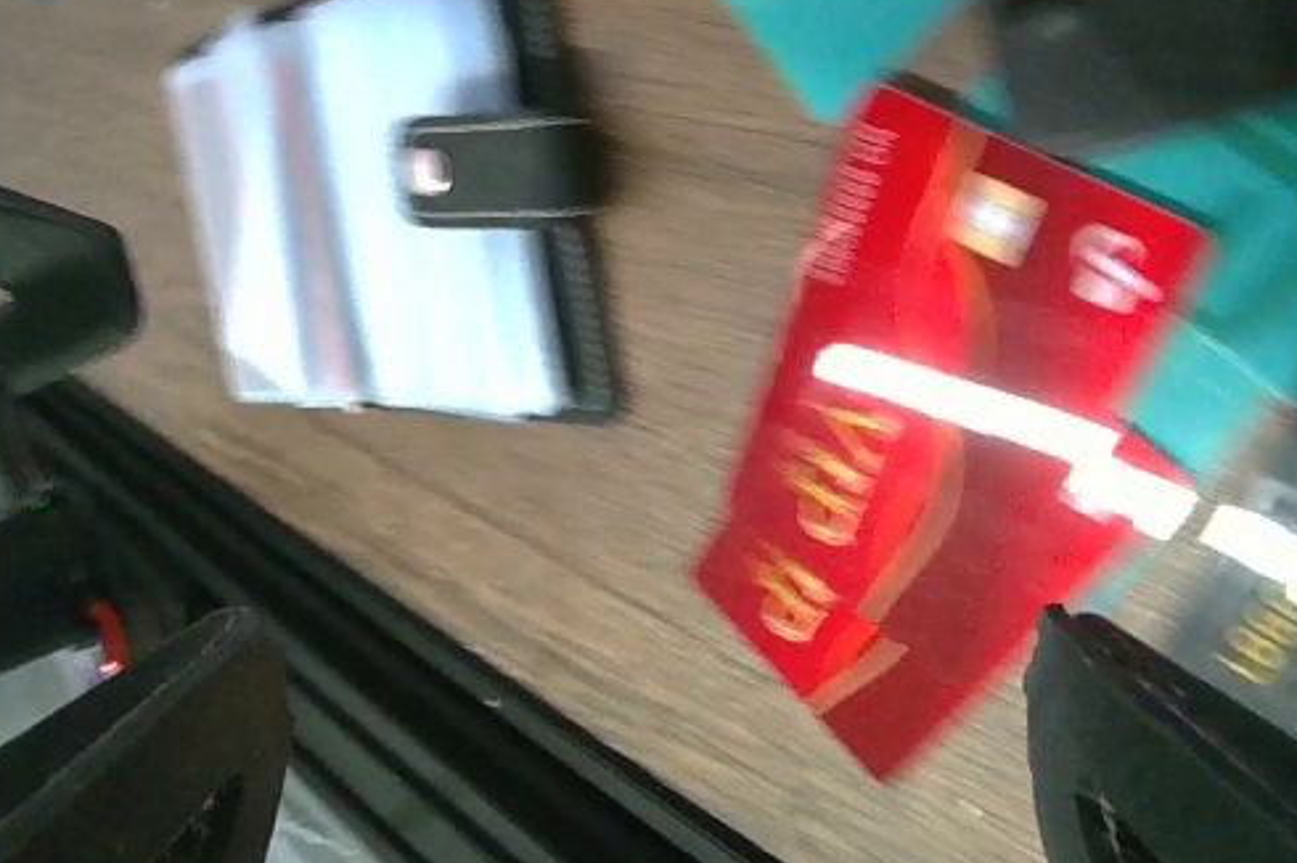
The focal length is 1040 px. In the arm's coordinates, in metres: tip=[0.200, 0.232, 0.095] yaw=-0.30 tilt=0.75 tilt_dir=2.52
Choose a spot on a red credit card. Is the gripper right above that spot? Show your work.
Red credit card: pixel (938, 454)
Spot straight below the gripper: (1019, 441)
Gap right in the picture ≈ -0.013 m
Gap up in the picture ≈ -0.006 m
Picture right, in the arm's axes = (cos(yaw), sin(yaw)) = (cos(-0.30), sin(-0.30)) = (0.955, -0.296)
Picture up, in the arm's axes = (-sin(yaw), cos(yaw)) = (0.296, 0.955)
Move = gap right × picture right + gap up × picture up = -0.013 × (0.955, -0.296) + (-0.006) × (0.296, 0.955) = (-0.014, -0.002) m
Target = tip + move = (0.200, 0.232) + (-0.014, -0.002) = (0.186, 0.230) m
Length of the move = √((-0.014)² + (-0.002)²) = 0.014 m
Lined up (within 0.02 m)? 0.014 < 0.02, so yes
